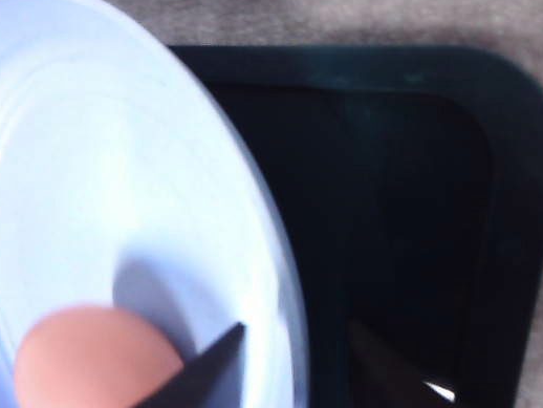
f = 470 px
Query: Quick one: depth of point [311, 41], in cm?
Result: roughly 12.0 centimetres
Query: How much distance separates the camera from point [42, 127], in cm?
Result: roughly 17.1 centimetres
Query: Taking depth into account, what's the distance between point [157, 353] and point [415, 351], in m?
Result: roughly 0.073 metres
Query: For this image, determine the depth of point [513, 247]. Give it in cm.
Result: roughly 9.6 centimetres
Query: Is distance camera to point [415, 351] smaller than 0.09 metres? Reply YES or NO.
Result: NO
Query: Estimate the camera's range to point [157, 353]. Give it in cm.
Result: roughly 13.9 centimetres
